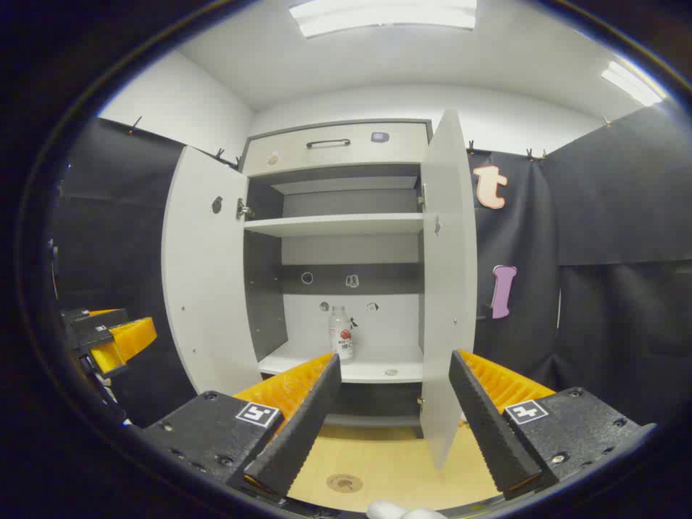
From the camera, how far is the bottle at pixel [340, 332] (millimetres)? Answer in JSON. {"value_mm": 635}
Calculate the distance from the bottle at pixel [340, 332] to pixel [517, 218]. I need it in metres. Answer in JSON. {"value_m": 1.021}
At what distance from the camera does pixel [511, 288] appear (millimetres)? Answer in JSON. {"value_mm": 892}
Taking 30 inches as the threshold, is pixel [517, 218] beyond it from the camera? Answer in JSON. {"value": true}
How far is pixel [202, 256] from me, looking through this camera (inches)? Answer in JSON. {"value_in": 15.7}
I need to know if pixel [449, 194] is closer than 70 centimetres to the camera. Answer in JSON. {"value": true}
